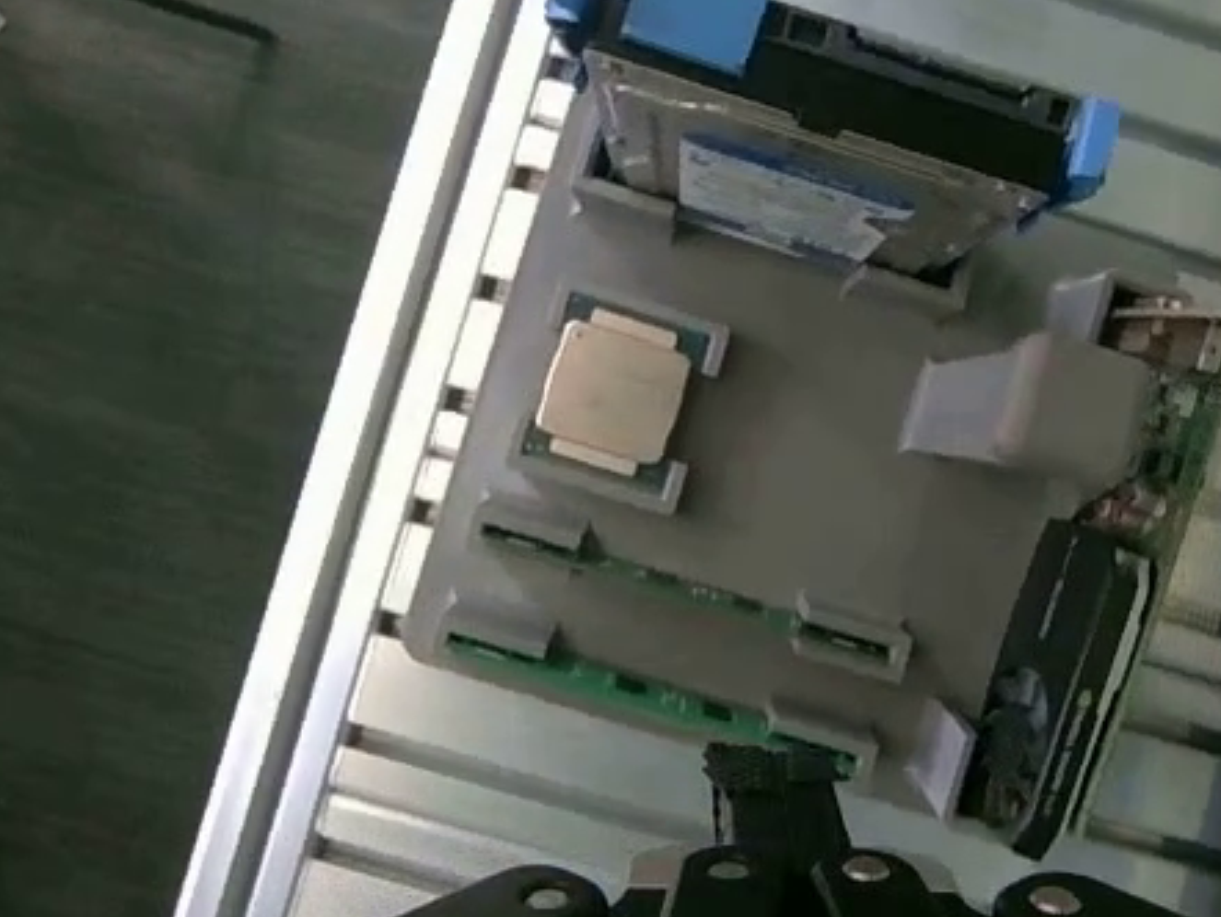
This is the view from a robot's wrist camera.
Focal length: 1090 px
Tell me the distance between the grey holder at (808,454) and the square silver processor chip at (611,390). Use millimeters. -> 70 millimeters.
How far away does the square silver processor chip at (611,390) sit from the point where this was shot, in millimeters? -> 353 millimeters.
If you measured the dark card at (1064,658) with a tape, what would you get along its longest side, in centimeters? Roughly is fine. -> 9 centimeters.
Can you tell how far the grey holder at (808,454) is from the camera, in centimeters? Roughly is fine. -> 37 centimeters.
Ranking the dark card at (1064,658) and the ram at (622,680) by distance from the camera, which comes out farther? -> The ram.
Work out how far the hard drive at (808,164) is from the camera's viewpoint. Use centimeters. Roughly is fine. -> 25 centimeters.
